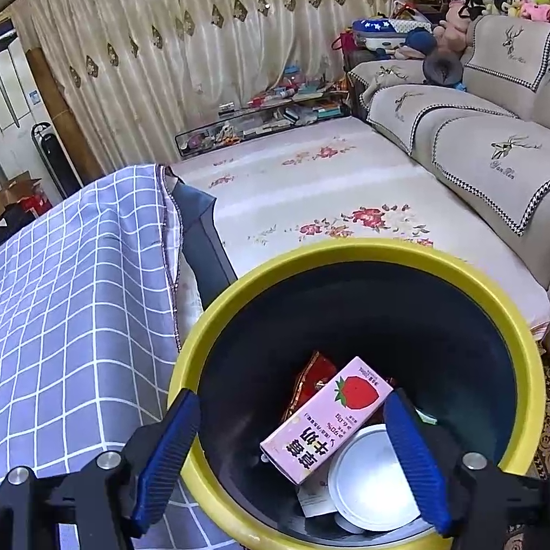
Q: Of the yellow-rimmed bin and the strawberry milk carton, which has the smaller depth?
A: the yellow-rimmed bin
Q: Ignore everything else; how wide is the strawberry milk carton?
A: 49 millimetres
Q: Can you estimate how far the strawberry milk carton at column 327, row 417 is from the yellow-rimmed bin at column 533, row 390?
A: 167 millimetres
